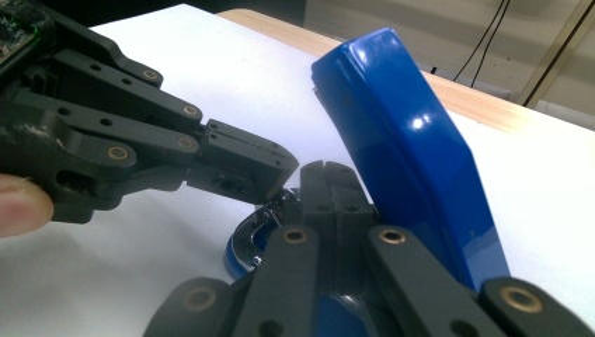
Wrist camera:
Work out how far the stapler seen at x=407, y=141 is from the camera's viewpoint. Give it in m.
Around 0.068 meters.
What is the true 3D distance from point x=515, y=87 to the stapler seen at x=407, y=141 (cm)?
Approximately 137.1 centimeters.
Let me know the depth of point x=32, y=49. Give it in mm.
The camera is 92 millimeters from point x=32, y=49.
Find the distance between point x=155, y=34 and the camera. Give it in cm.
Roughly 33.6 centimeters from the viewpoint.
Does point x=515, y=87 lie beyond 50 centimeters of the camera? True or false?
True.
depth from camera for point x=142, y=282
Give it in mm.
137 millimeters.
